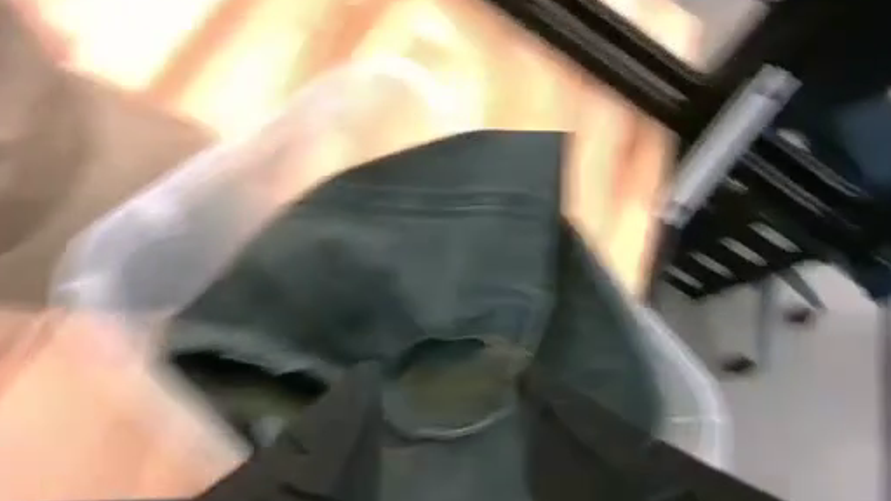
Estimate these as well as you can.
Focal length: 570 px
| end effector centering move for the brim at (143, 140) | 0.160 m to the left, 0.028 m up |
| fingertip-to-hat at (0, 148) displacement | 0.198 m to the left, 0.030 m up, 0.168 m forward |
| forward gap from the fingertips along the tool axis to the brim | 0.232 m |
